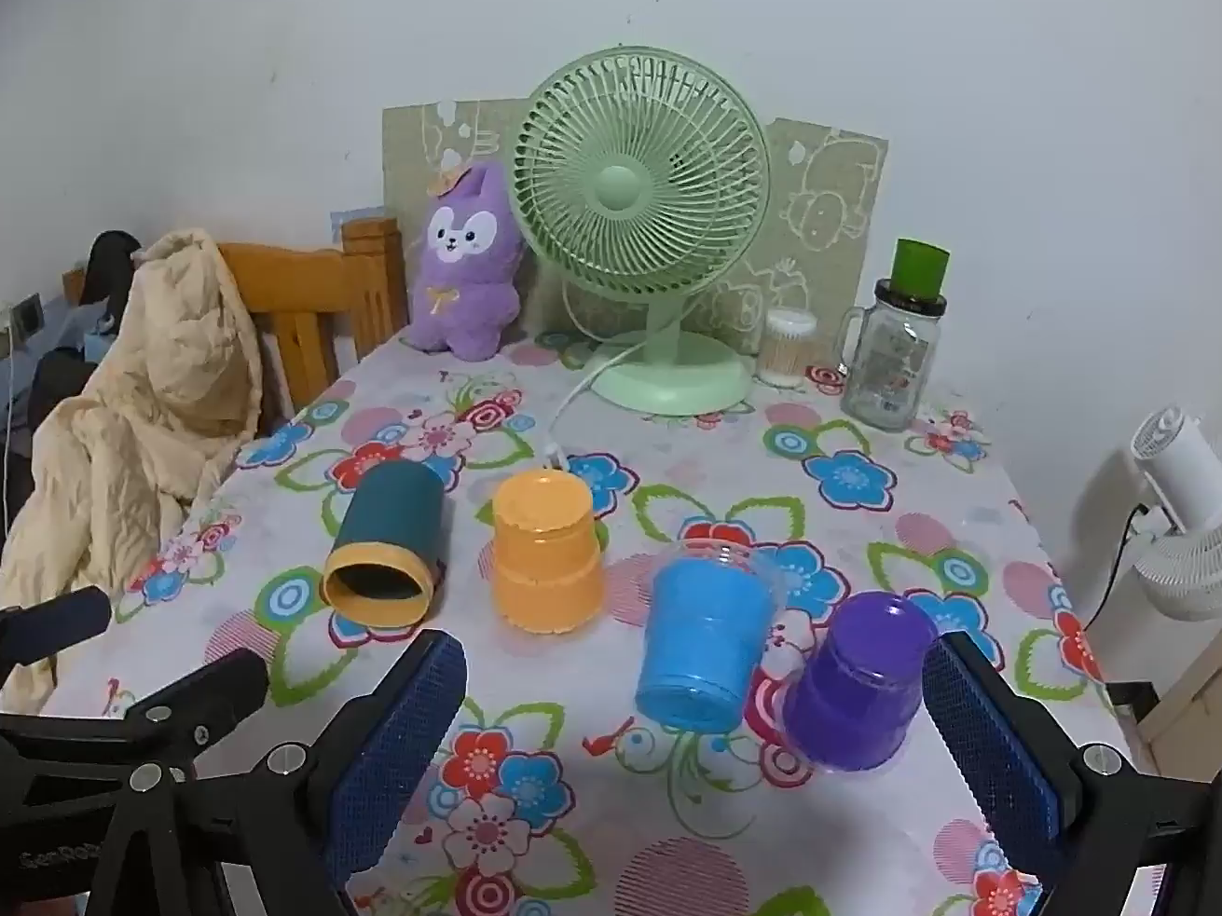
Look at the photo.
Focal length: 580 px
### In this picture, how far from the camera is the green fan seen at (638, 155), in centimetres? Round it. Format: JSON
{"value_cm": 37}

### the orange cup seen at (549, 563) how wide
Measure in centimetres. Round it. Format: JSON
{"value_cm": 6}

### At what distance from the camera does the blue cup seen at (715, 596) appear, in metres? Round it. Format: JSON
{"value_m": 0.28}

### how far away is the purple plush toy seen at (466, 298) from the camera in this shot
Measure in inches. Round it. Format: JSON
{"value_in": 22}

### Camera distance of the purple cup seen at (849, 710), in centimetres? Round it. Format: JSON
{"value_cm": 24}

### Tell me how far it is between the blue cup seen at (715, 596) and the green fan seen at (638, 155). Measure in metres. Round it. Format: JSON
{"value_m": 0.31}

